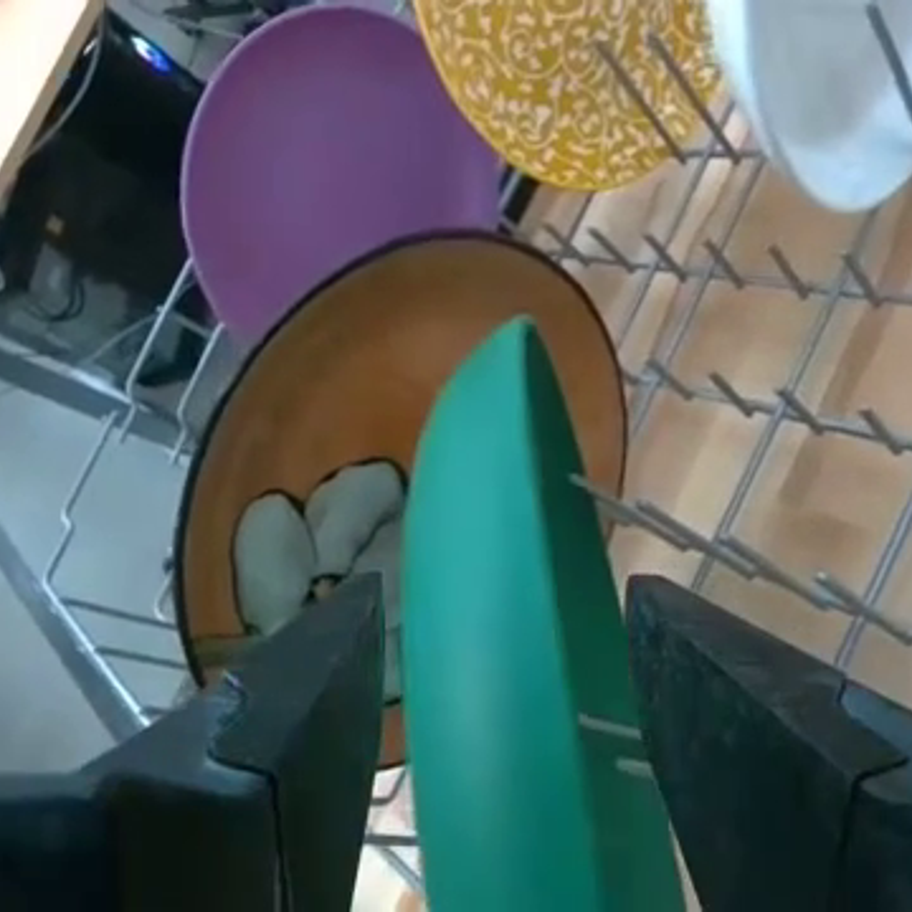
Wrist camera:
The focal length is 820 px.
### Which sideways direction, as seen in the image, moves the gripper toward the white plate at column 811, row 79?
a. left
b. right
b

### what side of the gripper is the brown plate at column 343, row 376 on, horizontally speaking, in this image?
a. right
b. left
b

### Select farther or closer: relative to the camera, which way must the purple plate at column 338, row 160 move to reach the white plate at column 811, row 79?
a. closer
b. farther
a

